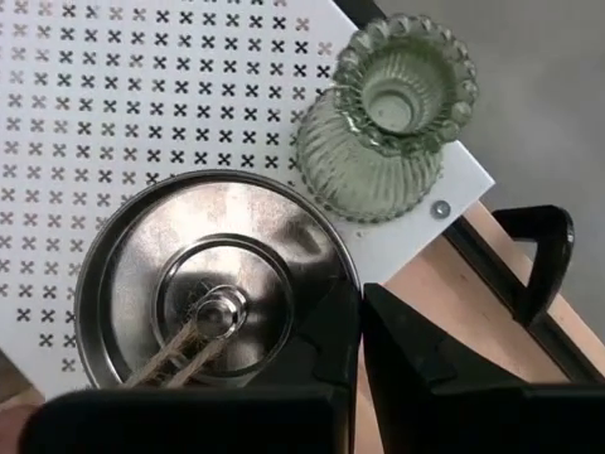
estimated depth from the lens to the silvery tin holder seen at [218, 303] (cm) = 11.1
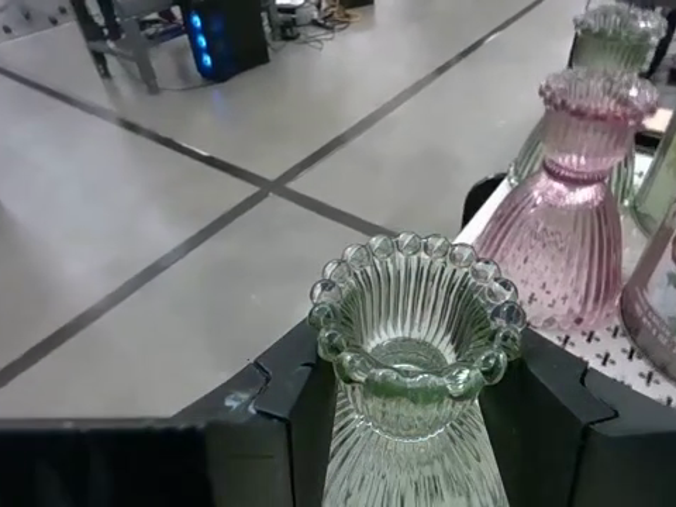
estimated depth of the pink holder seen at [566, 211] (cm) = 17.6
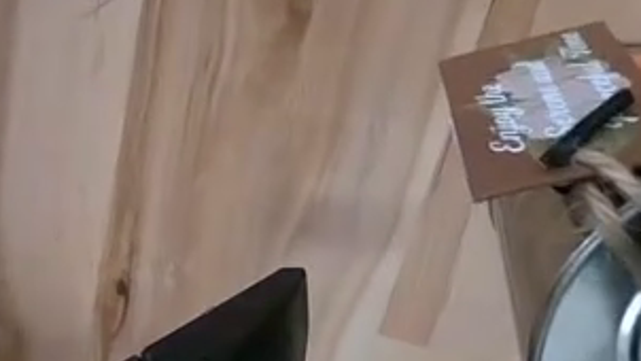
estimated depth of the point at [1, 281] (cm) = 24.3
